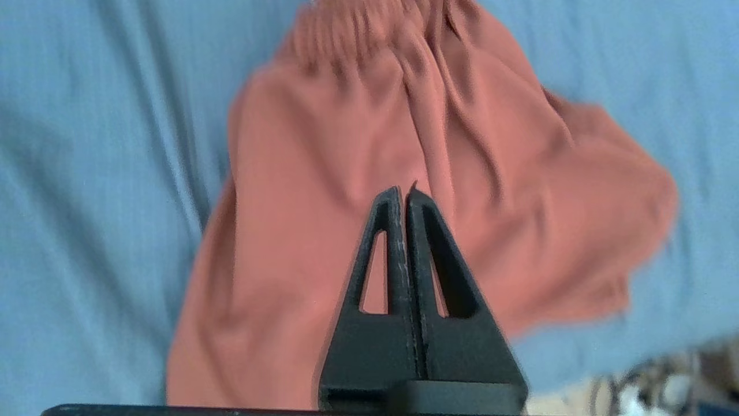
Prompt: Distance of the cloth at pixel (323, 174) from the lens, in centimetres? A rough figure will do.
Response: The depth is 27 centimetres.

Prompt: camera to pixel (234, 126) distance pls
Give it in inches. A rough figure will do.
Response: That's 10 inches.

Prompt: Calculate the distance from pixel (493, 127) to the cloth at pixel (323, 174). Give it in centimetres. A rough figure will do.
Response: That's roughly 18 centimetres.

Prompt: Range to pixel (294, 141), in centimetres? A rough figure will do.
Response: The depth is 26 centimetres.

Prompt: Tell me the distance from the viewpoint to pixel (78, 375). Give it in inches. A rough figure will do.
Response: It's about 10 inches away.

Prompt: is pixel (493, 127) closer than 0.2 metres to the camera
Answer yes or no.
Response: No.

